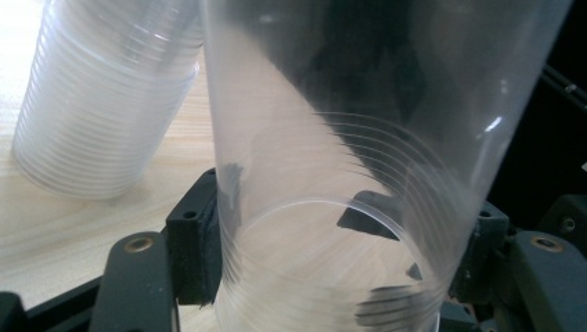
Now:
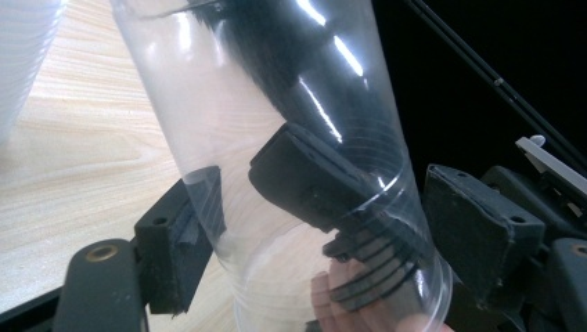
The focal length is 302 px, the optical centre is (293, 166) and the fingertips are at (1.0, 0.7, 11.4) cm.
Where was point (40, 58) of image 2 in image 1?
[172, 117]
